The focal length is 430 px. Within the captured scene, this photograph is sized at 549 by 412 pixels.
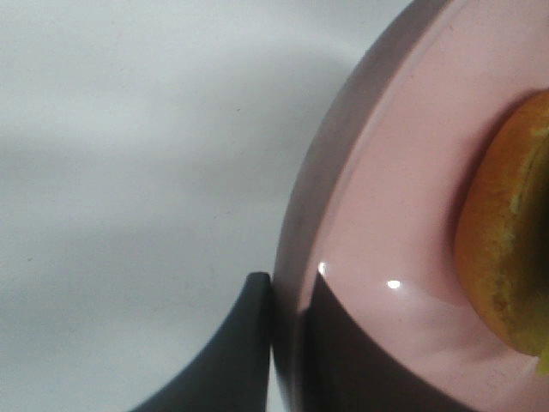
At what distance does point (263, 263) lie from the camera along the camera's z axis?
11.72 inches

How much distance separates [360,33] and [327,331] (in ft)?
0.77

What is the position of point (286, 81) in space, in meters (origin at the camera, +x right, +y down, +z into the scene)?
(0.007, -0.065, 0.254)

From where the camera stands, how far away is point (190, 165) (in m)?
0.24

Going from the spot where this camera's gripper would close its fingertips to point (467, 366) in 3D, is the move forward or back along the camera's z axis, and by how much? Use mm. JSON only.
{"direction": "forward", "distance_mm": 36}

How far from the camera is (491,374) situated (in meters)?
0.16

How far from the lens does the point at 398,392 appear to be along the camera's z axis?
6.6 centimetres

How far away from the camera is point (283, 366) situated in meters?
0.10

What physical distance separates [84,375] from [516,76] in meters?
0.25

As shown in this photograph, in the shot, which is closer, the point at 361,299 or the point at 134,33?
the point at 361,299

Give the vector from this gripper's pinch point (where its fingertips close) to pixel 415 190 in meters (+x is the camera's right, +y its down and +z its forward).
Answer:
(0.043, -0.031, 0.012)

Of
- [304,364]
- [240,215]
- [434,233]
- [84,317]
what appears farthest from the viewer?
[240,215]

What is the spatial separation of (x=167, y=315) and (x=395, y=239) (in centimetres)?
17.7

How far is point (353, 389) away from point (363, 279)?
67mm

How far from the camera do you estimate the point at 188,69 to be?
0.707 feet

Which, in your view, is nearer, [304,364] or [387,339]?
[304,364]

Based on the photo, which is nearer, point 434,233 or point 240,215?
point 434,233

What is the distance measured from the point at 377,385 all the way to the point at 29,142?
17.8cm

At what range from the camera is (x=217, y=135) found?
23.9cm

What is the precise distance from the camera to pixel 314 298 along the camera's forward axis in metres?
0.10

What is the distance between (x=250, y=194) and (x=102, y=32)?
4.84 inches

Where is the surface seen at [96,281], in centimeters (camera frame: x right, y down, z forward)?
(-9.4, 4.8, 22.8)

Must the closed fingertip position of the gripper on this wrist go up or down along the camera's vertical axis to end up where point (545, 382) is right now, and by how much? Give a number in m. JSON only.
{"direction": "down", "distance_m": 0.044}

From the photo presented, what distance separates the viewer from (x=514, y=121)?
137mm

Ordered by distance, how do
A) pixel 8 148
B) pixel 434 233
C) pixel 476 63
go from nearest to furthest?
pixel 476 63 → pixel 434 233 → pixel 8 148

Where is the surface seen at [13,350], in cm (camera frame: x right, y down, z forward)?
(-13.0, 7.9, 21.5)

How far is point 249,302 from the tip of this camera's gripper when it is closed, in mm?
25
